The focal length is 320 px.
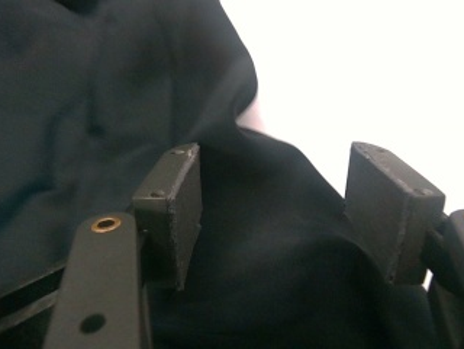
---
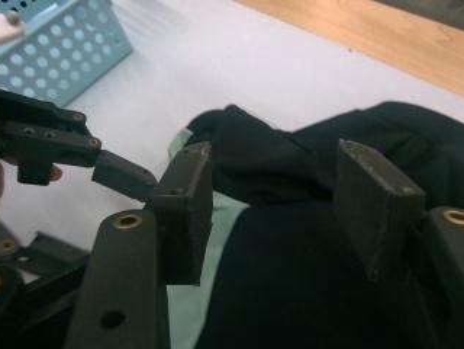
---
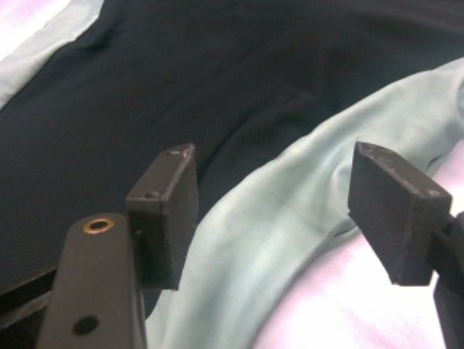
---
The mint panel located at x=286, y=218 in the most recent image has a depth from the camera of 144 mm.
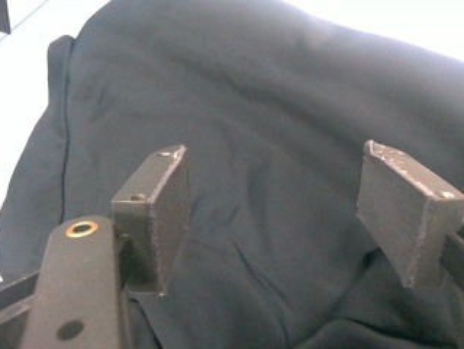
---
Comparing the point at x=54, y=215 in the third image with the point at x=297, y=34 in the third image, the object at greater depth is the point at x=54, y=215 in the third image.
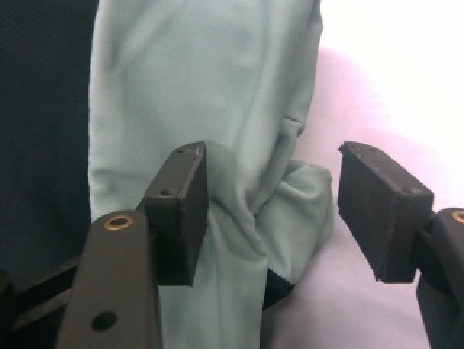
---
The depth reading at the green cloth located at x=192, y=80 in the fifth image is 111 mm.
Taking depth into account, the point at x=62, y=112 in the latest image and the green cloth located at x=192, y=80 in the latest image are 83 mm apart.
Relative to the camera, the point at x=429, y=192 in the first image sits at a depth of 70 mm.
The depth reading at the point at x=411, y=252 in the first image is 75 mm.
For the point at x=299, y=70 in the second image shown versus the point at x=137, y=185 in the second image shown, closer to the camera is the point at x=137, y=185 in the second image shown.
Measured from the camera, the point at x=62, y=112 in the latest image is 158 mm away.
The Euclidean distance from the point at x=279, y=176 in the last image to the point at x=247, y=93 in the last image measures 32 mm.
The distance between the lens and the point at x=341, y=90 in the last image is 152 mm.
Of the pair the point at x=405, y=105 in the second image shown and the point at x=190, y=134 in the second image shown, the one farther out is the point at x=190, y=134 in the second image shown.
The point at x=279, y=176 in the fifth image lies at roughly 116 mm from the camera.
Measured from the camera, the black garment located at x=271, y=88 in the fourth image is 177 mm away.
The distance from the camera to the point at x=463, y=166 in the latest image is 122 mm.
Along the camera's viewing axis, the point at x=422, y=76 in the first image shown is 143 mm out.
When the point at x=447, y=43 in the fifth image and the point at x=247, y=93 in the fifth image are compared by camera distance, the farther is the point at x=447, y=43 in the fifth image.
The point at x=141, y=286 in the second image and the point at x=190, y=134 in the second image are 237 mm apart.
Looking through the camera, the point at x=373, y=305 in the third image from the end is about 134 mm away.
